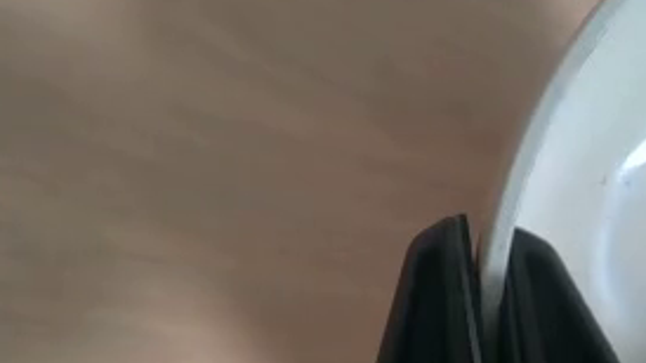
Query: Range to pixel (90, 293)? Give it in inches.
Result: 5.4 in
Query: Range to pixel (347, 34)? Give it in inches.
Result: 7.4 in
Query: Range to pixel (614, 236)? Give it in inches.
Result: 5.8 in
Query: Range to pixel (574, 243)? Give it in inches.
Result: 5.6 in
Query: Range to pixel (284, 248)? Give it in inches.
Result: 6.2 in
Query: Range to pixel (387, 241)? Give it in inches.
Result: 6.8 in
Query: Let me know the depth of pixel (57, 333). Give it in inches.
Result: 5.1 in
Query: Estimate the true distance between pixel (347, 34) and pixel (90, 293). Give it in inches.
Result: 3.4 in
